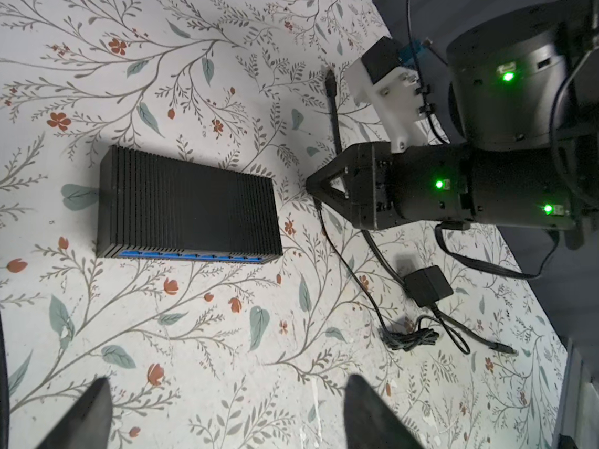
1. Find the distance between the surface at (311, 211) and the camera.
37.8 cm
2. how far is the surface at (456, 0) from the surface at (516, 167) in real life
54.7 cm
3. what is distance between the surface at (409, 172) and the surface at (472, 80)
8.3 cm
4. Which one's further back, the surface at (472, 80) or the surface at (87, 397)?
the surface at (472, 80)
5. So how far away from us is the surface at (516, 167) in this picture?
25.5 cm
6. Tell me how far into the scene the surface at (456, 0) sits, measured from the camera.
66.4 cm
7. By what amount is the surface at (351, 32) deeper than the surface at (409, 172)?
29.0 cm
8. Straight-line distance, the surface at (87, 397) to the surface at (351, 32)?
62.0 cm
